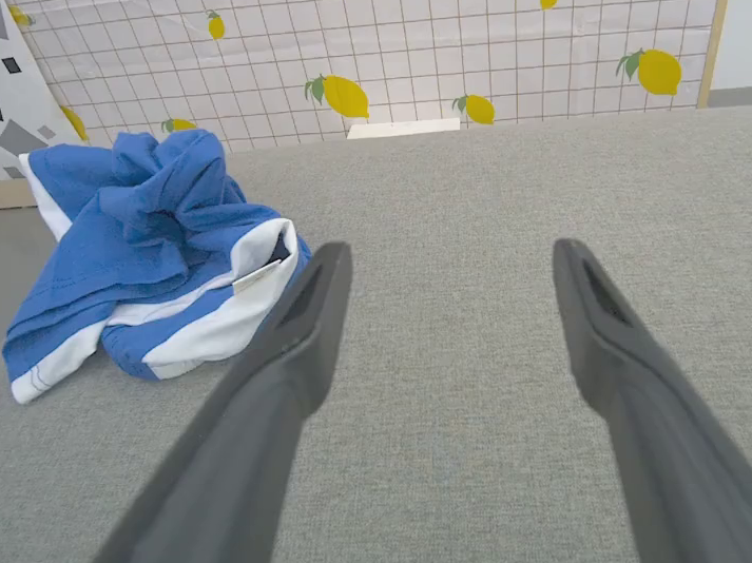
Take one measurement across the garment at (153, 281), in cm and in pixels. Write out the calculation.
Real size ≈ 14.6 cm
Edge pixels: (127, 133), (170, 378)
Apparent size = sqrt((170 - 127)^2 + (378 - 133)^2) = 249 px
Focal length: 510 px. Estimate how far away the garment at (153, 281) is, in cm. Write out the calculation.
Depth = focal length * real size / apparent size = 510 * 14.6 / 249 = 29.9 cm
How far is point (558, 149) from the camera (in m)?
0.436
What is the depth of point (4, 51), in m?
0.946
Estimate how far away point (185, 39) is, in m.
0.928
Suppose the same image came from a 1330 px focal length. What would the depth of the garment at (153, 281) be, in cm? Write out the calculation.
Depth = focal length * real size / apparent size = 1330 * 14.6 / 249 = 78.0 cm
